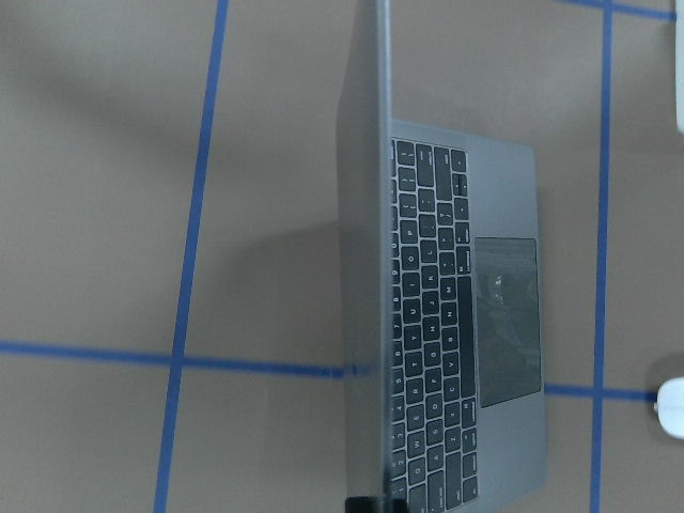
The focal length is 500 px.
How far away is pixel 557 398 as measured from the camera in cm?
47.5

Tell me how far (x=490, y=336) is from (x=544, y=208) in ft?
0.498

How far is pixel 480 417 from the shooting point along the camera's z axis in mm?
425

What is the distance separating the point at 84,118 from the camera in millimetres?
452

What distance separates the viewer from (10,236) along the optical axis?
432mm

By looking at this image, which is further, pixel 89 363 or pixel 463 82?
pixel 463 82

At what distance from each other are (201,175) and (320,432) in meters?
0.256

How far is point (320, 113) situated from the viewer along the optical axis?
0.475m

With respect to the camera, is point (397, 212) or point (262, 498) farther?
point (262, 498)

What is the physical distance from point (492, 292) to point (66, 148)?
40.4 centimetres

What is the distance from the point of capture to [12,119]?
0.444 metres

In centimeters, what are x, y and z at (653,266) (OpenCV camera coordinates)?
(31.7, 0.8, 50.4)

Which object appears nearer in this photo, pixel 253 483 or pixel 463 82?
pixel 253 483

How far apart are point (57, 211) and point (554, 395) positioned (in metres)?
0.489

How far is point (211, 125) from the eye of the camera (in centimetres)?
46.3

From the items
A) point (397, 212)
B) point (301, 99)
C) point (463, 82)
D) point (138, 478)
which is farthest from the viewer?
point (463, 82)

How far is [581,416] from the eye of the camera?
476mm

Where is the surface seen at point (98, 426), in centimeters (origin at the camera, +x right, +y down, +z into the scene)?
(-20.7, 14.4, 42.2)

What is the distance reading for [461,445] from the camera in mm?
410

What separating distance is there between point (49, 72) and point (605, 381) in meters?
0.600

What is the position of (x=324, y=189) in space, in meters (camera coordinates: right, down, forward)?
(-0.016, -0.064, 0.463)

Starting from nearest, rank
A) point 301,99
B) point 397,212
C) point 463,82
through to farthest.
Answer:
point 397,212, point 301,99, point 463,82

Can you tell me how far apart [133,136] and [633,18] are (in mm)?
536
